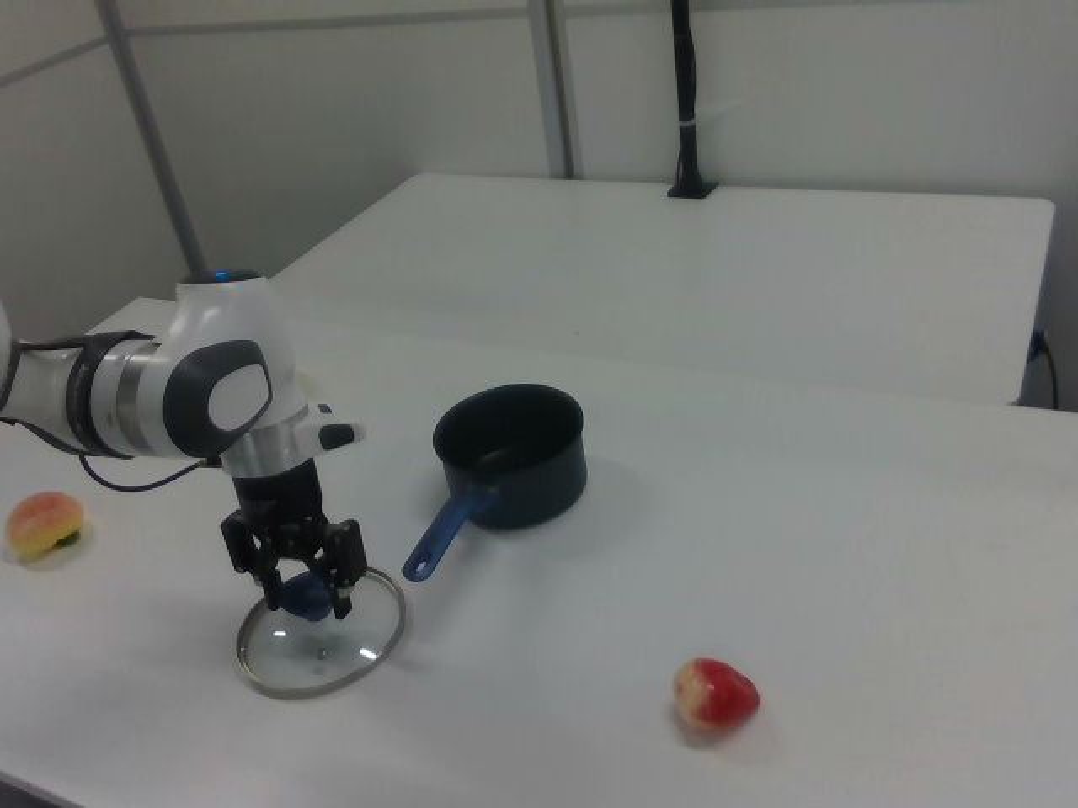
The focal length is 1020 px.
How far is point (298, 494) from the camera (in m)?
0.933
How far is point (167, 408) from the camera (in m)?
0.777
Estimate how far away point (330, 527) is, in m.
0.954
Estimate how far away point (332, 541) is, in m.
0.947
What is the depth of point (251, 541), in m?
1.015
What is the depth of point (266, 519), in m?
0.930
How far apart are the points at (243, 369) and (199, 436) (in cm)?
6.5
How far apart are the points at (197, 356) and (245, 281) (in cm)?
8.6
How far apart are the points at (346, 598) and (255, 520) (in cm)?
12.0
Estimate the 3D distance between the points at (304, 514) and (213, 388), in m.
0.190
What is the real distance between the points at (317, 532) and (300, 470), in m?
0.064
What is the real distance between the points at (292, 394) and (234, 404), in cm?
9.4
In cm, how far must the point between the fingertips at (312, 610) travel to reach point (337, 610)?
4.3
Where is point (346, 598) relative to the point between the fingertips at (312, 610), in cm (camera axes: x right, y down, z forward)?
4.0, -1.8, -3.3
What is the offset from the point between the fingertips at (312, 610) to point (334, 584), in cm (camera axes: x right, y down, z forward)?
3.1, -3.3, -4.6
